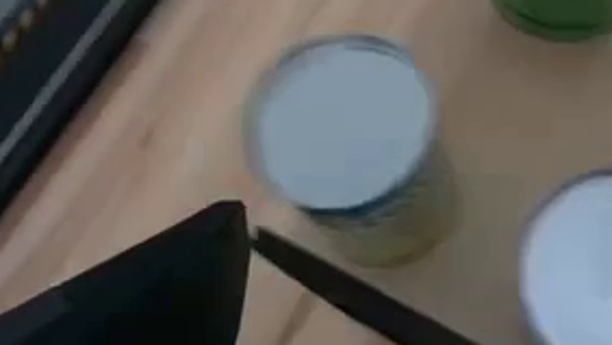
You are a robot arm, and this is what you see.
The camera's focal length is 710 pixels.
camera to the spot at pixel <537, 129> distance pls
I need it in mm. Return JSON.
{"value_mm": 323}

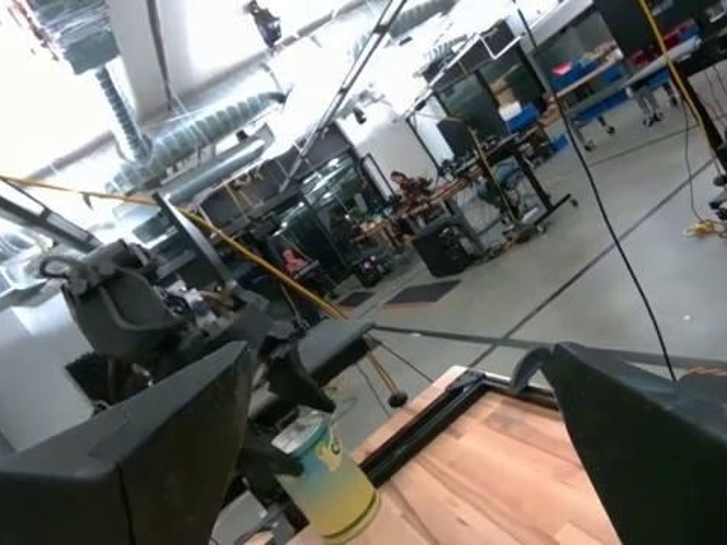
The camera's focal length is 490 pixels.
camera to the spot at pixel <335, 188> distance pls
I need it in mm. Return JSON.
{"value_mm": 5481}

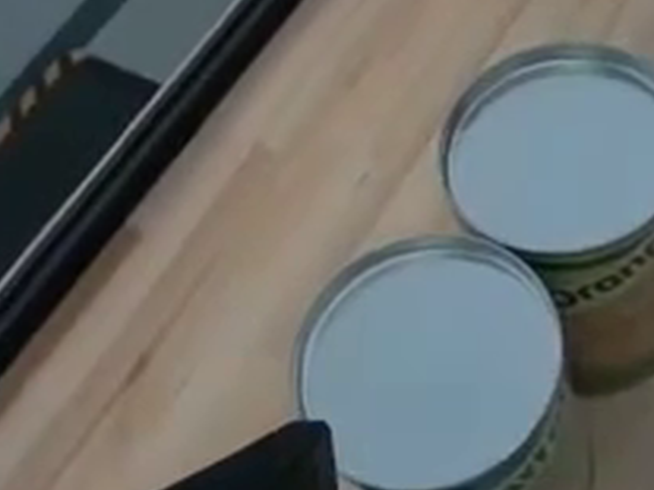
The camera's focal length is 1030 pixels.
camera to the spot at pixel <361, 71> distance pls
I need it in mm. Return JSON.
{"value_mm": 622}

